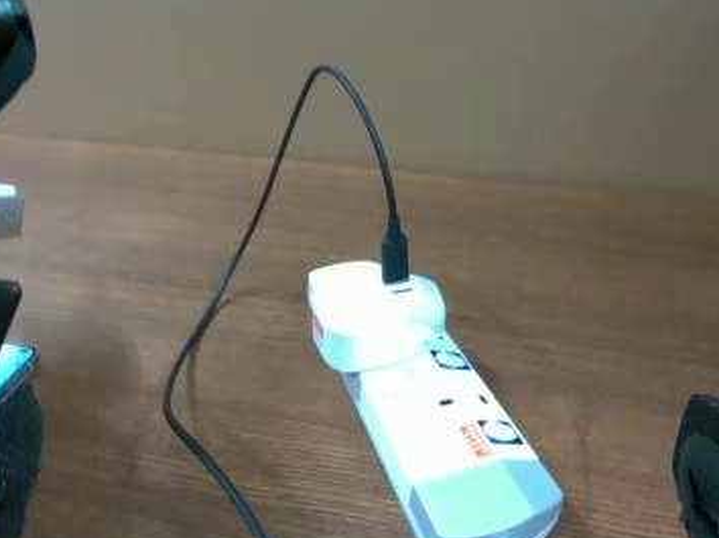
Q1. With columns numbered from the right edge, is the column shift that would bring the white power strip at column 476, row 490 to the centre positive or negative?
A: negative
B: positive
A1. B: positive

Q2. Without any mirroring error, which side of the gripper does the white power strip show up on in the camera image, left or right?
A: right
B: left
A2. A: right

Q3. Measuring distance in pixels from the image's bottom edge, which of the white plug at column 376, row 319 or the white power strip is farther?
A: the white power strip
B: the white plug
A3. B: the white plug

